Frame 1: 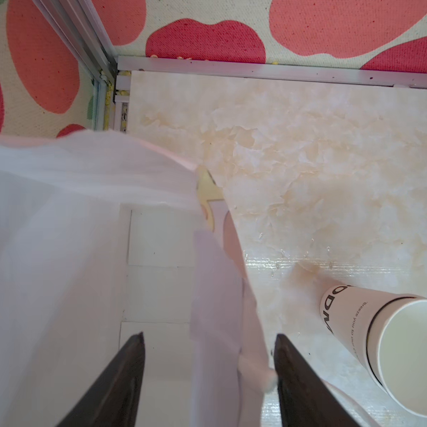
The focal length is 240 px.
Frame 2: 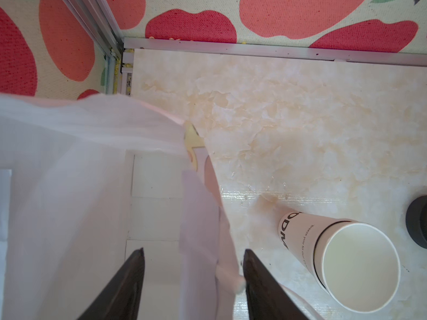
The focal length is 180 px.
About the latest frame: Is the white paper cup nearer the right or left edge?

right

